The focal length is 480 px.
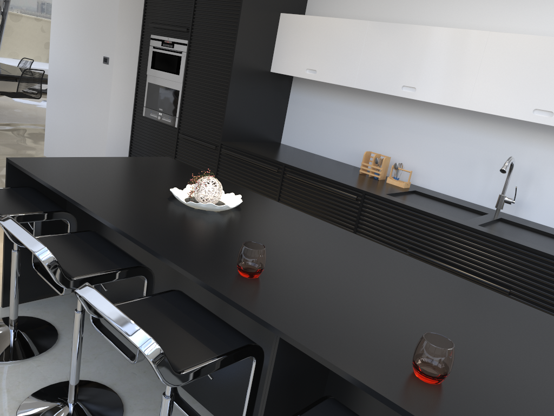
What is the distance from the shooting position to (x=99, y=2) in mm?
4877

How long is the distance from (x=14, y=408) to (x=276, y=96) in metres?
3.41

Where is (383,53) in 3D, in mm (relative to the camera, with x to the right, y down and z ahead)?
(818, -1182, 3672)

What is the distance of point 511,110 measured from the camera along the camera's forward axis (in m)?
3.12

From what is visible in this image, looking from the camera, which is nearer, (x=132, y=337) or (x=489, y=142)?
(x=132, y=337)

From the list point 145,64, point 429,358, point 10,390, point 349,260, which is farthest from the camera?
point 145,64

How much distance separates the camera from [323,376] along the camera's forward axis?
5.22ft

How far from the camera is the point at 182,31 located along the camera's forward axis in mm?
4496

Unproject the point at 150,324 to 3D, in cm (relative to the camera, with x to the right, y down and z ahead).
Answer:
(-38, 35, 142)

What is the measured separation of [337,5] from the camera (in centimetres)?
430

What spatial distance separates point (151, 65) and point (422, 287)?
12.9 ft

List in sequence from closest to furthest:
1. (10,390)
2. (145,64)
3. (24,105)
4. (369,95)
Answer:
(10,390) → (369,95) → (145,64) → (24,105)

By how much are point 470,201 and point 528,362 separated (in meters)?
2.46

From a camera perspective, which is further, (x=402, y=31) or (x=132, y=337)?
(x=402, y=31)

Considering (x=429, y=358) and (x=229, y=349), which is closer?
(x=429, y=358)

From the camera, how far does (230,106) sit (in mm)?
4209

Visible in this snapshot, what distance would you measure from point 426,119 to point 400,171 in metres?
0.47

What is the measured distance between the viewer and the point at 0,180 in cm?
479

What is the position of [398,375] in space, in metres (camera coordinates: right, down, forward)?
(0.30, 0.42, 1.20)

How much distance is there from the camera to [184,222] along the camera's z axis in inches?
79.0

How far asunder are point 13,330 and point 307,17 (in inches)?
127

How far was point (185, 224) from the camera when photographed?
78.1 inches

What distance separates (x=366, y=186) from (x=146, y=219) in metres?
1.95
